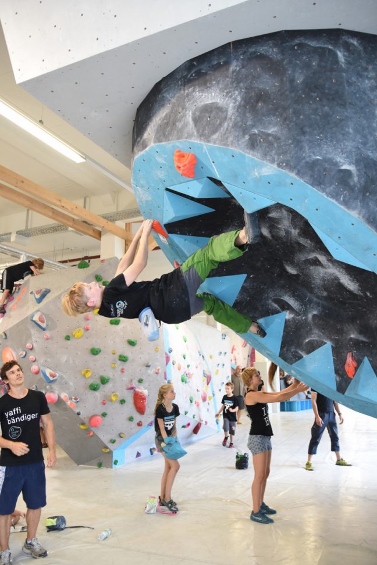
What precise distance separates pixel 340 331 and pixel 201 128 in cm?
177

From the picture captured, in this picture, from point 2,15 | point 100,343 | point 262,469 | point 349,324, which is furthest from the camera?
point 100,343

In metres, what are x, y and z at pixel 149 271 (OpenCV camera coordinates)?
(-1.27, -0.37, 13.86)

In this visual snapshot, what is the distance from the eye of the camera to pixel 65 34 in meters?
2.03

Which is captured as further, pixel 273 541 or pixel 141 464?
pixel 141 464

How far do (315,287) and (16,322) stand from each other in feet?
13.5

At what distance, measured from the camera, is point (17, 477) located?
300 centimetres

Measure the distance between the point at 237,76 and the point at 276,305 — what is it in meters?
1.70

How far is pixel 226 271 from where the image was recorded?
119 inches

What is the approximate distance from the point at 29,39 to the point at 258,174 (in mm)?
1381

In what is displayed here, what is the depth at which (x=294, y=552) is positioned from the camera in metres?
3.05

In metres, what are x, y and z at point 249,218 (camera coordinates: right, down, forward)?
(0.32, -0.33, 2.20)

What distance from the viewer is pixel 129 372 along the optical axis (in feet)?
20.0

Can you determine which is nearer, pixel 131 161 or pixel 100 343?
pixel 131 161

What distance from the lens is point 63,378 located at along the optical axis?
5575mm

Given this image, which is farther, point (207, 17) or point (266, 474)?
point (266, 474)

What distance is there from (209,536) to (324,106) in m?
3.25

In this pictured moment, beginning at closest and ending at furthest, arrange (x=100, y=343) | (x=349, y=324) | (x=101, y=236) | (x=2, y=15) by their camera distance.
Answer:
(x=2, y=15), (x=349, y=324), (x=100, y=343), (x=101, y=236)

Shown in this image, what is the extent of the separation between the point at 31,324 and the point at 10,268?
3.89 ft

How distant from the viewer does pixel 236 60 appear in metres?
1.93

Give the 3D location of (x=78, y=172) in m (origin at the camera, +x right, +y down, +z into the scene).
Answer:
(-2.27, -2.28, 8.72)

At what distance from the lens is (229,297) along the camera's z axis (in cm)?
308

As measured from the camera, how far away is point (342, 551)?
306 centimetres
